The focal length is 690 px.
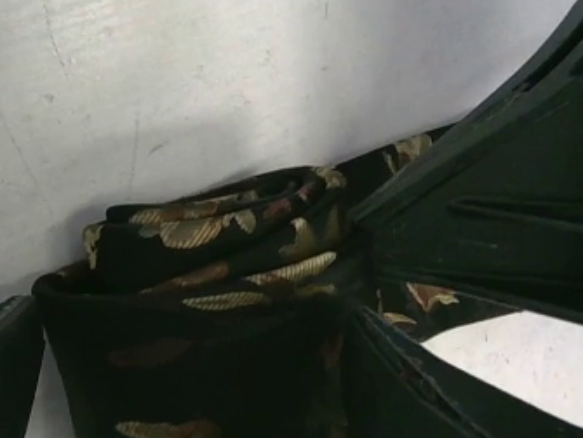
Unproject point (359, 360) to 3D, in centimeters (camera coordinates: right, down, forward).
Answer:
(1.2, 2.6, 12.9)

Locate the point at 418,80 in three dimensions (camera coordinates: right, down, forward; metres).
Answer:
(0.045, -0.050, 0.256)

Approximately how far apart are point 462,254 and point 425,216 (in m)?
0.014

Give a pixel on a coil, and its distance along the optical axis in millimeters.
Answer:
(207, 388), 132 millimeters

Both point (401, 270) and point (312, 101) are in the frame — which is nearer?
point (401, 270)

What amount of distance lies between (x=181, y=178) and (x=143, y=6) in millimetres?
46

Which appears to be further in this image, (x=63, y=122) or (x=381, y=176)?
(x=381, y=176)

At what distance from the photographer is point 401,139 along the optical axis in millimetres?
250

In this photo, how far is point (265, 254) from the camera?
14.3 cm

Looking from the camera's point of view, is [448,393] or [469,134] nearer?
[448,393]

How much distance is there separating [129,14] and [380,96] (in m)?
0.100

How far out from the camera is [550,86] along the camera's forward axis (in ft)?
0.531

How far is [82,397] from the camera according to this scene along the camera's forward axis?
0.437 feet

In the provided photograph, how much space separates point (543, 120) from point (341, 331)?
0.068 m

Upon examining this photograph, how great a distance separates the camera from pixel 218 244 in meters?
0.141

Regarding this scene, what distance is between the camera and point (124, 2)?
6.74 inches

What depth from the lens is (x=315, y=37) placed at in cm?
21.9

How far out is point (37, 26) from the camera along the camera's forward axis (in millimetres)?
156
